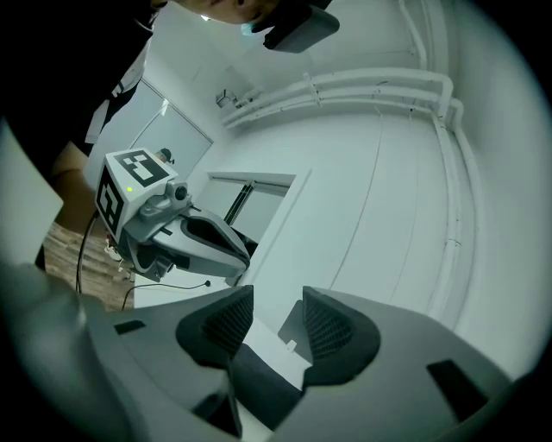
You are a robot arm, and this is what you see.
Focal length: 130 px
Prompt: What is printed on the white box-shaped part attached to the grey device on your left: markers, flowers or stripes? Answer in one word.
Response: Markers

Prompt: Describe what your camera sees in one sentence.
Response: A tilted fisheye view shows dark ridged gripper fingers at the bottom, a second grey gripper-like device with black-and-white square markers on the left, and a pale room with white pipes along the wall and part of a person at the edge.

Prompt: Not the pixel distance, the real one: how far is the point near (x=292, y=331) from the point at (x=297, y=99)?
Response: 208.8 cm

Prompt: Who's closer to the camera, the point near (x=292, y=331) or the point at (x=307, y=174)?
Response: the point near (x=292, y=331)

